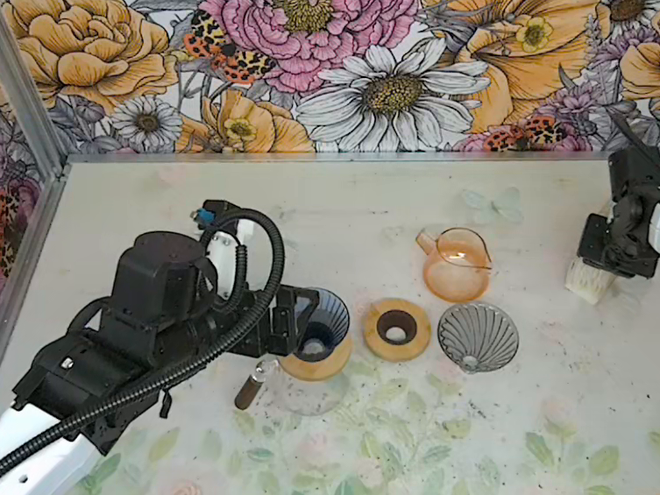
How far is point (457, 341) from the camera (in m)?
0.95
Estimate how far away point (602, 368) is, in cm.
96.7
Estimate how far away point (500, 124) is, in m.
1.24
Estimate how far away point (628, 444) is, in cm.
90.4
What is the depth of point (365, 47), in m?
1.10
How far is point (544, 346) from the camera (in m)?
0.99
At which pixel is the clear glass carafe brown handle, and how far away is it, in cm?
(299, 398), 93.9 cm
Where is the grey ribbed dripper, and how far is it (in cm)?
(479, 337), 95.7 cm
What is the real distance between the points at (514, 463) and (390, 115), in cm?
62.7
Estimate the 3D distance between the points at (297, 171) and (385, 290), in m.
0.31
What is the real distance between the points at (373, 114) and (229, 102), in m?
0.26
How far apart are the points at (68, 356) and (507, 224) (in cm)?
81.0
